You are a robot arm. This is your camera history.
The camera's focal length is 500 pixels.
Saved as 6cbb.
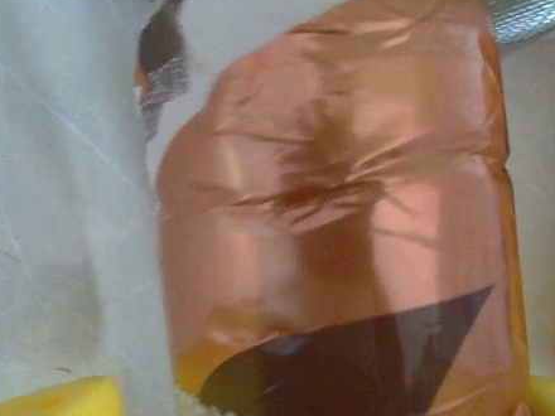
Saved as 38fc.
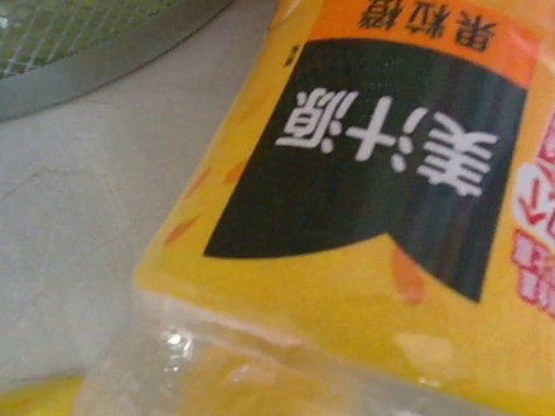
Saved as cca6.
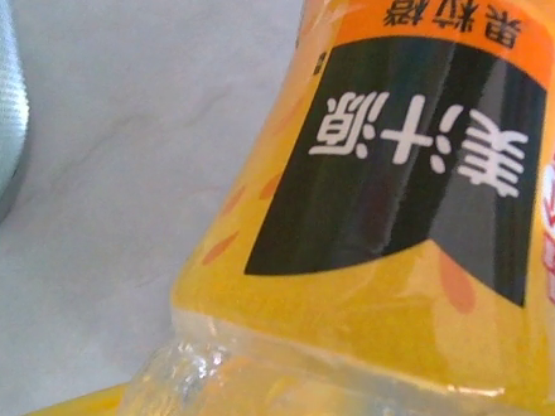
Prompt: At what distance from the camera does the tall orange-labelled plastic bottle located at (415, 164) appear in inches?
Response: 2.6 inches

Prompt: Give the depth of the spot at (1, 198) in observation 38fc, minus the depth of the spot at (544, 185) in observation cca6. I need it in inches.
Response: 1.4 inches

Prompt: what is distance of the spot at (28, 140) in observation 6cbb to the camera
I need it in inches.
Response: 4.1 inches

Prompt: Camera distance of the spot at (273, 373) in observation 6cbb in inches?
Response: 2.4 inches

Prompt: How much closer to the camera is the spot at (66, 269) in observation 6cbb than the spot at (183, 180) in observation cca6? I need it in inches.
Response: 7.8 inches

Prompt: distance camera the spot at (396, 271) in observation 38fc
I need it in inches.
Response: 2.4 inches

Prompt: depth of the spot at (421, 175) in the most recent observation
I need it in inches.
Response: 2.6 inches

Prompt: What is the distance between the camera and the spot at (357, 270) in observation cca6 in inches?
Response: 2.4 inches

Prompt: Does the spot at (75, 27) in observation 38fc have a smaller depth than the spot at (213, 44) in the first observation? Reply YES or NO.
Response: NO

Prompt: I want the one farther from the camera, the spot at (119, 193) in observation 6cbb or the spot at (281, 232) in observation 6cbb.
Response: The spot at (119, 193) in observation 6cbb

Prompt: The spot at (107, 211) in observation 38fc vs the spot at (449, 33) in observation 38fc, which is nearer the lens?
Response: The spot at (449, 33) in observation 38fc

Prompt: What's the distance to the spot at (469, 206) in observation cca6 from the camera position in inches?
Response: 2.5 inches

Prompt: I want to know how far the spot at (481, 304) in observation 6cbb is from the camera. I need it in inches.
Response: 2.6 inches

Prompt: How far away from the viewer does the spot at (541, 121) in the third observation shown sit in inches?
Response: 2.8 inches

